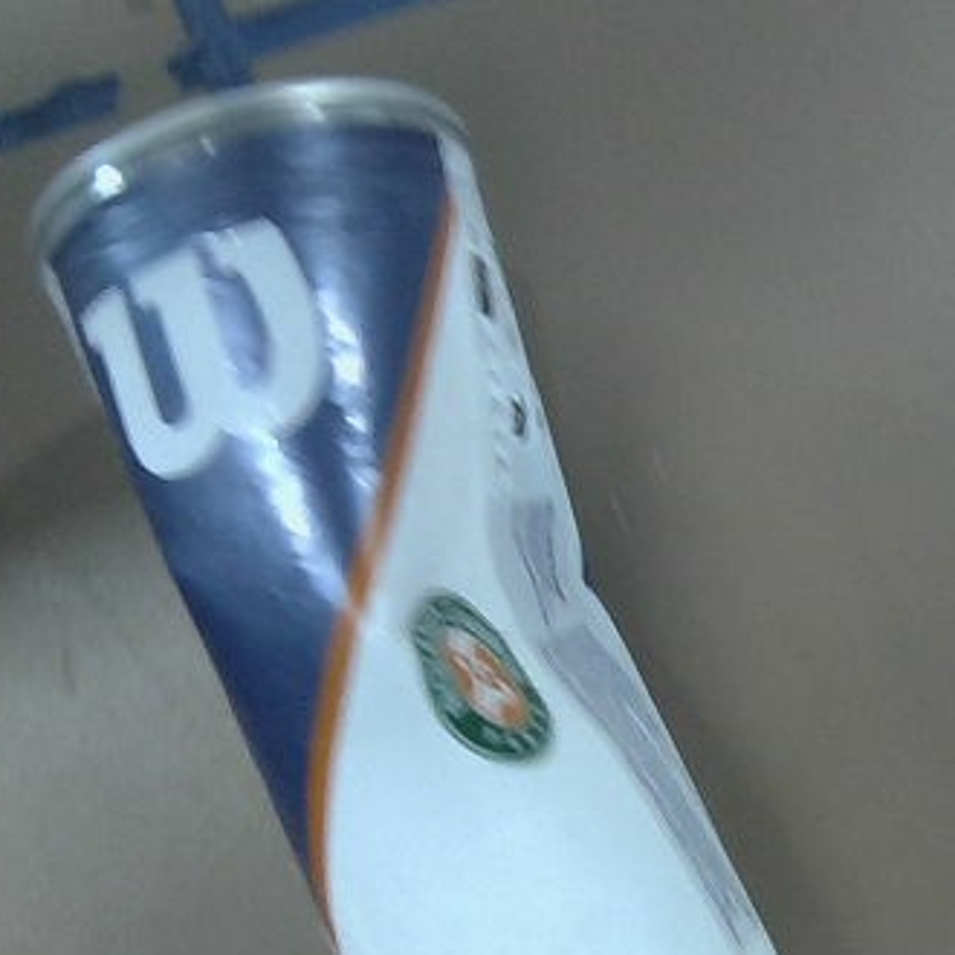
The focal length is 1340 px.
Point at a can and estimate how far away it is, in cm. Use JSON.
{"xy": [270, 264], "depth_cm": 19.2}
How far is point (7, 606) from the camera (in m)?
0.268
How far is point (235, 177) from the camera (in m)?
0.191
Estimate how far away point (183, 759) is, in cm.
27.0
